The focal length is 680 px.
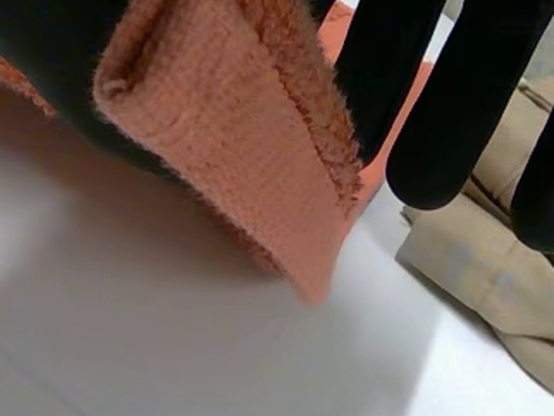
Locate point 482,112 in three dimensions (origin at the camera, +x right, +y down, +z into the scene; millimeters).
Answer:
(38, -18, 124)

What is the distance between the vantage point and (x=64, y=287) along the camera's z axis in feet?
0.507

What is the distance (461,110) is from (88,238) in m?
0.095

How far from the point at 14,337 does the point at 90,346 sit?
15mm

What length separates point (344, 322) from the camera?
0.196 m

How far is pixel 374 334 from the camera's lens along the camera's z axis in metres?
0.199

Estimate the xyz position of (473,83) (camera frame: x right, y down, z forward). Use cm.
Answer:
(3.7, -2.3, 12.4)

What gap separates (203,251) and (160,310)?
27 mm

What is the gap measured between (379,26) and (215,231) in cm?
8.6

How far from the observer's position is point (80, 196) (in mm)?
177

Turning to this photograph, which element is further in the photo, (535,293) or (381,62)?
(535,293)

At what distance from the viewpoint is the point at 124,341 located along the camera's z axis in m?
0.152

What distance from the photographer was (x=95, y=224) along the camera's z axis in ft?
0.567

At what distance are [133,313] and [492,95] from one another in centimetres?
9.3

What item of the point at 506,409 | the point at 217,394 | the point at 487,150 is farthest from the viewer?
the point at 487,150

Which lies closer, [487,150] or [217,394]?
[217,394]

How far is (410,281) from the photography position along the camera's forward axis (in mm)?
230

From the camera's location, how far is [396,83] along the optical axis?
0.430ft

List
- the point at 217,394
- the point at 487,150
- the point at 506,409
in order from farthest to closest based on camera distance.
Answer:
the point at 487,150 > the point at 506,409 > the point at 217,394

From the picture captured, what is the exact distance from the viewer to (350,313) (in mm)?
200

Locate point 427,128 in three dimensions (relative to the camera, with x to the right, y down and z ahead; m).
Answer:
(0.028, -0.015, 0.126)

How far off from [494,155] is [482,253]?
0.132 feet

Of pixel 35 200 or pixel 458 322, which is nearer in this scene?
pixel 35 200
